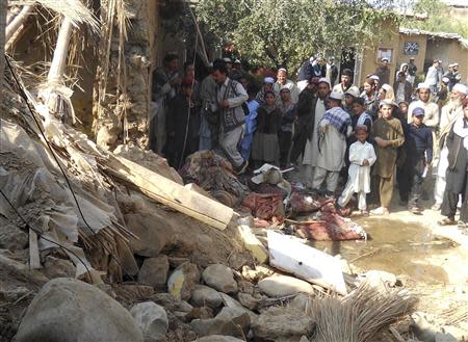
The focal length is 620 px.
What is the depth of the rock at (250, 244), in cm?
551.6
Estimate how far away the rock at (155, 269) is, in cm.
440.2
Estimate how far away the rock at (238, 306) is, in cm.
442.6
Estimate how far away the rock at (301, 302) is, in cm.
453.5
